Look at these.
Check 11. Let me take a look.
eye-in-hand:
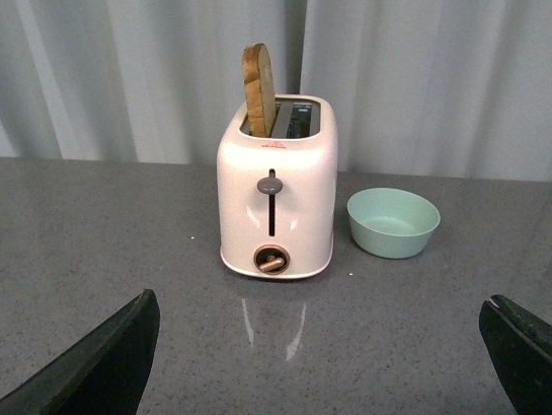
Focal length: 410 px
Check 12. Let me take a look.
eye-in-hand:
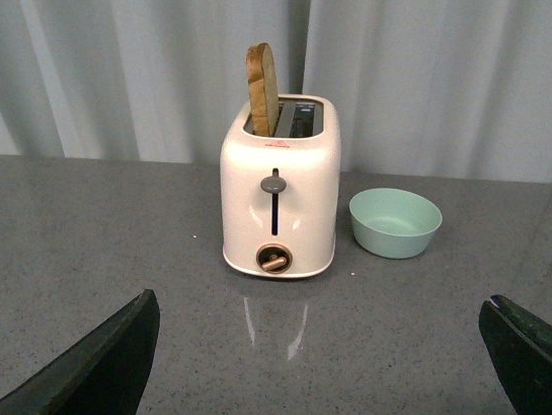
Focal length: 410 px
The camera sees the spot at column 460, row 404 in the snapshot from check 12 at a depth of 13.2 inches.
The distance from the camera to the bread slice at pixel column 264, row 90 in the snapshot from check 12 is 17.1 inches.
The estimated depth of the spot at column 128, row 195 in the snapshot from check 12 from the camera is 25.7 inches.
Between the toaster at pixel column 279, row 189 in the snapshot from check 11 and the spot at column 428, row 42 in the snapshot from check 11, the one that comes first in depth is the toaster at pixel column 279, row 189 in the snapshot from check 11.
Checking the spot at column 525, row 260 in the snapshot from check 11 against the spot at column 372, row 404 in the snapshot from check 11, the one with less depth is the spot at column 372, row 404 in the snapshot from check 11.
